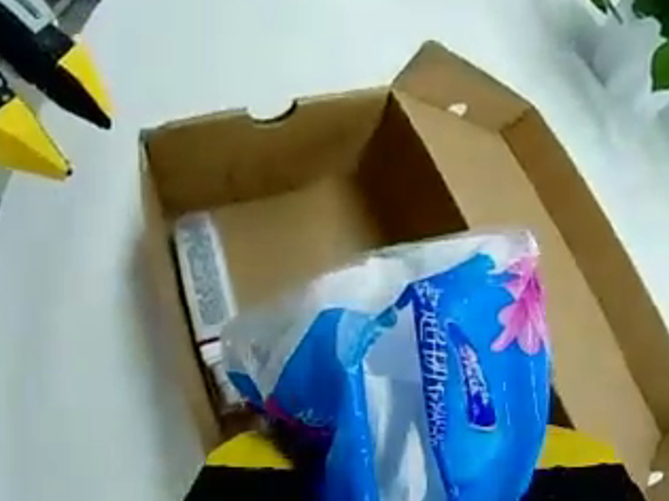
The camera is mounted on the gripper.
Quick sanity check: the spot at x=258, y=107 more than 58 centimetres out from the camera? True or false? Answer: False.
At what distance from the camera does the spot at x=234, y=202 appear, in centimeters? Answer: Its depth is about 30.1 centimetres.
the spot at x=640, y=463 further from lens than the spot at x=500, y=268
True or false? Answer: True.
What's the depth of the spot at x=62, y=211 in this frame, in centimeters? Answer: I'd estimate 28.5 centimetres.
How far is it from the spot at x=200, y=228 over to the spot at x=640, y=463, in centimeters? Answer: Just about 30.7 centimetres.
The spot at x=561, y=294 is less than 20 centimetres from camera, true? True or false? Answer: False.
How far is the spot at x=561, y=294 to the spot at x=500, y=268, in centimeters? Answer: About 20.8 centimetres apart.
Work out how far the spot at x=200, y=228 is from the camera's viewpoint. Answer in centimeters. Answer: Roughly 26.3 centimetres from the viewpoint.
